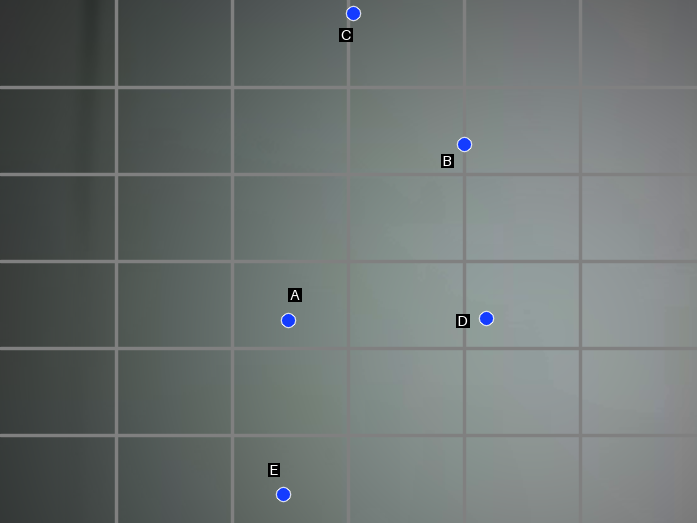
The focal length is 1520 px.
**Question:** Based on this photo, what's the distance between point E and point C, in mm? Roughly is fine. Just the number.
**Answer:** 260

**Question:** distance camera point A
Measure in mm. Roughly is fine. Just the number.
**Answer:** 793

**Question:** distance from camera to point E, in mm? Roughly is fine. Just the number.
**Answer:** 777

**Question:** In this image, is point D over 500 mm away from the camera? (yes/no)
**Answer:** yes

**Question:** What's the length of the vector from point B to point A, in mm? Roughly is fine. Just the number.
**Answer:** 137

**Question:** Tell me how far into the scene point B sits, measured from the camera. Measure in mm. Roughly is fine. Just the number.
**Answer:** 832

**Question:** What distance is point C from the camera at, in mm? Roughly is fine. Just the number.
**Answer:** 831

